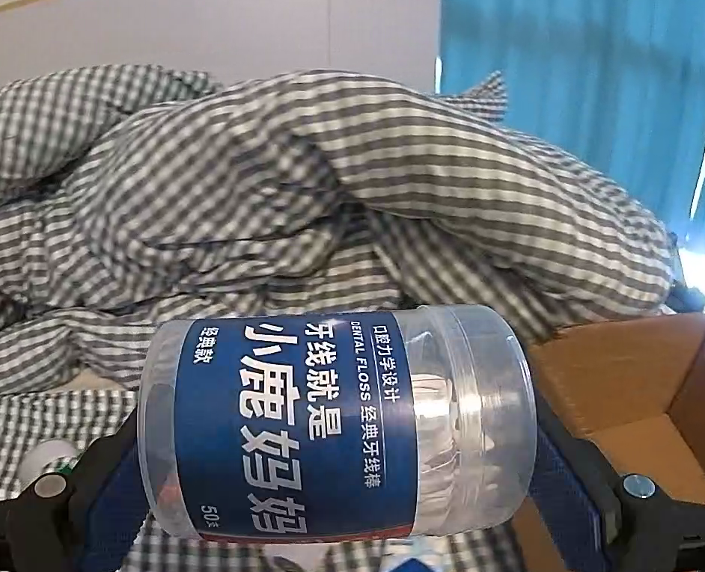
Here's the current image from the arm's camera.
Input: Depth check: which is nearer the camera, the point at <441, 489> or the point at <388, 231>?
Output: point at <441, 489>
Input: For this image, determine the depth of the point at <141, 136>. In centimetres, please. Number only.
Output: 43.2
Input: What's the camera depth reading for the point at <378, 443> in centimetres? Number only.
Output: 8.7
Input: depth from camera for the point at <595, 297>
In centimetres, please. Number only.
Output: 38.5
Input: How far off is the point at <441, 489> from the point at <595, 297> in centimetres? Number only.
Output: 36.2
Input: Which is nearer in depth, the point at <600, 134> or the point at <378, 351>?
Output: point at <378, 351>
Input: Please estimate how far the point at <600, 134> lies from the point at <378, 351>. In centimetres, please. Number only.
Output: 193.2
